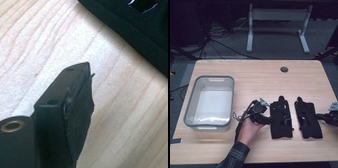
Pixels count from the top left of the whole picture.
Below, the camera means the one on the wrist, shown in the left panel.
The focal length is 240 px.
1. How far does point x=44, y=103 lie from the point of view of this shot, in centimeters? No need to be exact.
8cm
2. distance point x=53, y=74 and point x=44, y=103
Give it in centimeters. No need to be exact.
6cm
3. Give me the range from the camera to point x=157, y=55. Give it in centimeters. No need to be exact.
13cm
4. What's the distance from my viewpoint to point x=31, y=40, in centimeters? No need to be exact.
14cm
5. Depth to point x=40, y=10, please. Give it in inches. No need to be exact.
6in
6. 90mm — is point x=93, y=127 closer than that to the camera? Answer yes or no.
No
